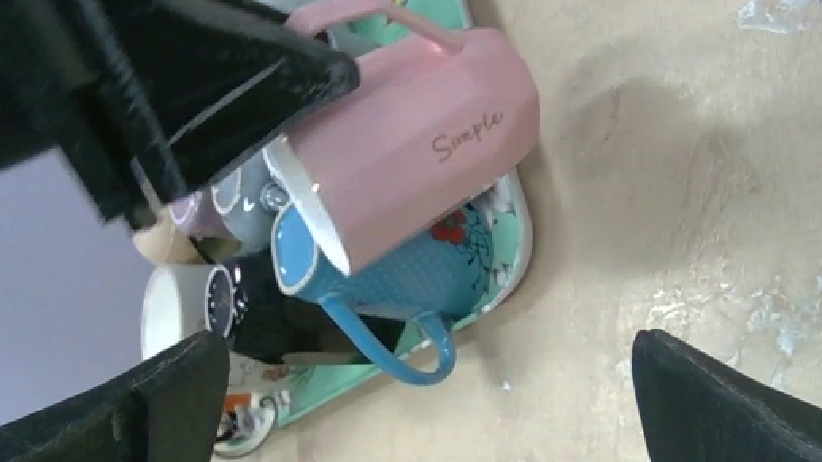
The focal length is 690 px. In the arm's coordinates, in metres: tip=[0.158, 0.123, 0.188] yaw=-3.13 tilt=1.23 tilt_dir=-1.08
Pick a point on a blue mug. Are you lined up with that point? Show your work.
Blue mug: pixel (421, 286)
Spot straight below the gripper: (815, 340)
Error right in the picture ≈ -0.180 m
Error up in the picture ≈ 0.029 m
Picture right, in the arm's axes = (cos(yaw), sin(yaw)) = (cos(-3.13), sin(-3.13)) = (-1.000, -0.012)
Picture up, in the arm's axes = (-sin(yaw), cos(yaw)) = (0.012, -1.000)
Move = error right × picture right + error up × picture up = -0.180 × (-1.000, -0.012) + 0.029 × (0.012, -1.000) = (0.180, -0.027) m
Target = tip + move = (0.158, 0.123) + (0.180, -0.027) = (0.338, 0.096) m
Distance to move = √(0.180² + (-0.027)²) = 0.182 m
Lined up (within 0.02 m)? 0.182 ≥ 0.02, so no
